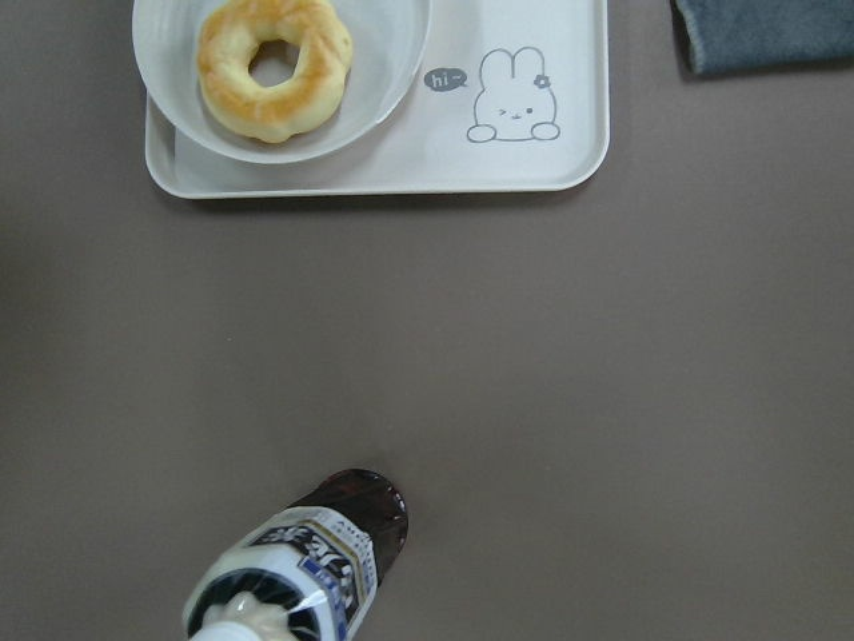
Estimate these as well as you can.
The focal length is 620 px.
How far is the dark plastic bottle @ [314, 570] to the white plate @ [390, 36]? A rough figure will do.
34 centimeters
